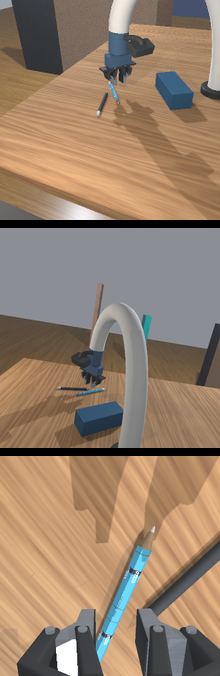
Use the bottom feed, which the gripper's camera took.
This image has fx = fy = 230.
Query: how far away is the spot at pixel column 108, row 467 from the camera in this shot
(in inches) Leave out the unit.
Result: 5.6
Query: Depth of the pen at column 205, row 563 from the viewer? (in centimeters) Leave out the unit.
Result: 16.1
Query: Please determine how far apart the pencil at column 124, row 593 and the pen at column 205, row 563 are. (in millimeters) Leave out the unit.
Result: 57
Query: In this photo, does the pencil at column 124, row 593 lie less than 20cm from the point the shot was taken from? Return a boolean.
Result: true
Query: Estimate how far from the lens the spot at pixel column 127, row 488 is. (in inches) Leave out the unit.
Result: 5.8
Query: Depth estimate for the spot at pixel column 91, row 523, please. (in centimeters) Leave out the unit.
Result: 15.4
